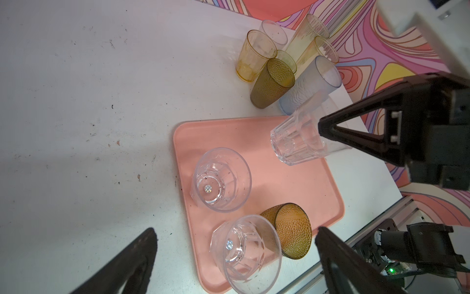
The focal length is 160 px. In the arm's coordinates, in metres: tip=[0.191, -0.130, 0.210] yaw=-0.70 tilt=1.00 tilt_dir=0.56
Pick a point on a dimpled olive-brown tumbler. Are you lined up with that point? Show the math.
Dimpled olive-brown tumbler: at (286, 215)
Going straight down, the gripper lands at: (180, 234)
Gap right in the image ≈ 0.143 m
Gap up in the image ≈ 0.025 m
Image right, in the arm's axes = (cos(yaw), sin(yaw)) = (cos(-0.70), sin(-0.70)) = (0.765, -0.644)
Image up, in the arm's axes = (-sin(yaw), cos(yaw)) = (0.644, 0.765)
Move = gap right * image right + gap up * image up = 0.143 * (0.765, -0.644) + 0.025 * (0.644, 0.765) = (0.125, -0.073) m
Goal = tip + move = (0.191, -0.130) + (0.125, -0.073) = (0.316, -0.203) m
Length of the move = sqrt(0.125^2 + (-0.073)^2) = 0.145 m
Lined up (within 0.02 m)? 0.145 >= 0.02, so no
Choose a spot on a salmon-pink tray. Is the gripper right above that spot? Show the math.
Salmon-pink tray: at (302, 184)
Going straight down, the gripper lands at: (180, 234)
Gap right in the image ≈ 0.267 m
Gap up in the image ≈ 0.099 m
Image right, in the arm's axes = (cos(yaw), sin(yaw)) = (cos(-0.70), sin(-0.70)) = (0.765, -0.644)
Image up, in the arm's axes = (-sin(yaw), cos(yaw)) = (0.644, 0.765)
Move = gap right * image right + gap up * image up = 0.267 * (0.765, -0.644) + 0.099 * (0.644, 0.765) = (0.268, -0.096) m
Goal = tip + move = (0.191, -0.130) + (0.268, -0.096) = (0.459, -0.226) m
Length of the move = sqrt(0.268^2 + (-0.096)^2) = 0.285 m
Lined up (within 0.02 m)? 0.285 >= 0.02, so no
